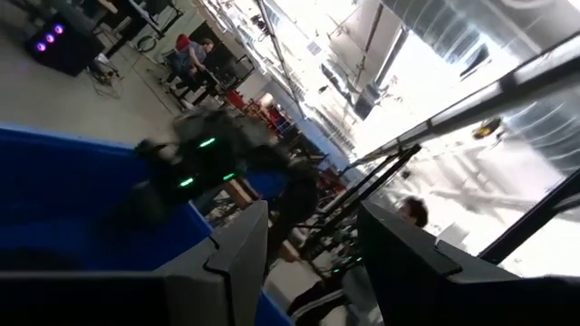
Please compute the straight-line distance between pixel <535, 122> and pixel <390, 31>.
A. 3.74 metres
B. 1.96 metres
B
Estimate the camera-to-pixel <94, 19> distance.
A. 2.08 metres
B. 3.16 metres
B
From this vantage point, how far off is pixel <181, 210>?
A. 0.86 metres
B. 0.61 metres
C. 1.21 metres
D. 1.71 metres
B
